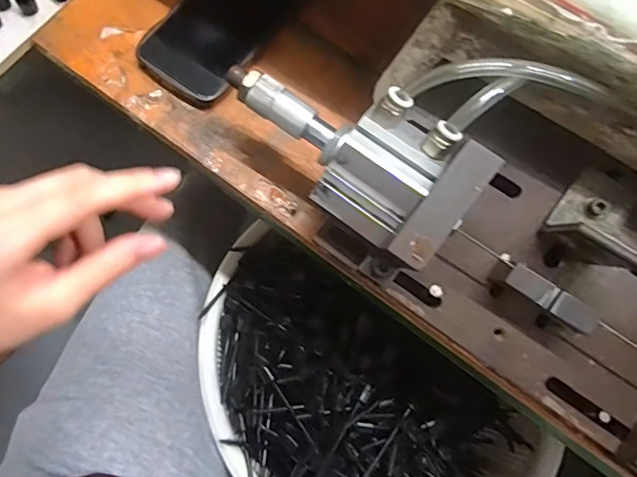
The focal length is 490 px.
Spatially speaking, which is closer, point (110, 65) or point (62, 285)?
point (62, 285)

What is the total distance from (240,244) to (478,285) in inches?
10.42

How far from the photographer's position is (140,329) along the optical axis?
45.7 centimetres

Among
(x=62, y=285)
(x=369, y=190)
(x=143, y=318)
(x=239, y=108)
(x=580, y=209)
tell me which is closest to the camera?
(x=62, y=285)

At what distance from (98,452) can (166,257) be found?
0.192m

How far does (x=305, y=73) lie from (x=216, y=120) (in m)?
0.082

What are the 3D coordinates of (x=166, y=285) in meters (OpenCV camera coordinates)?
(-0.159, 0.048, 0.495)

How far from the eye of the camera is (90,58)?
1.161 feet

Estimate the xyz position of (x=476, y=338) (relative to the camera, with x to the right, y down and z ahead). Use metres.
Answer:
(0.093, 0.059, 0.333)

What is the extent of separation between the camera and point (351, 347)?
465 mm

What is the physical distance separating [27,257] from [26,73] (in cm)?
105.2

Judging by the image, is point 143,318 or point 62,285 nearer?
point 62,285

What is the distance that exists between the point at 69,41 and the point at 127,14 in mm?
53

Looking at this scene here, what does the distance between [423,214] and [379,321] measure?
22.3 cm

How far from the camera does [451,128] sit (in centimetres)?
27.1

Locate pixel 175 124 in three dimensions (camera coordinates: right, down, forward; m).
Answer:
(-0.111, -0.087, 0.355)

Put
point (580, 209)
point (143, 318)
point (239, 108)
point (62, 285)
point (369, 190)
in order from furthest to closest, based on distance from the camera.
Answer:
point (143, 318), point (239, 108), point (580, 209), point (369, 190), point (62, 285)

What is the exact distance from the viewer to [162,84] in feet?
1.177

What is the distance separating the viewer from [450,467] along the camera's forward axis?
1.637 ft

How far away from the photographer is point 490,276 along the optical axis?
1.089 feet

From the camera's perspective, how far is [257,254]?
0.514m

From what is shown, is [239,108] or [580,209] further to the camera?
[239,108]

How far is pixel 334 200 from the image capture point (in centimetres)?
29.6
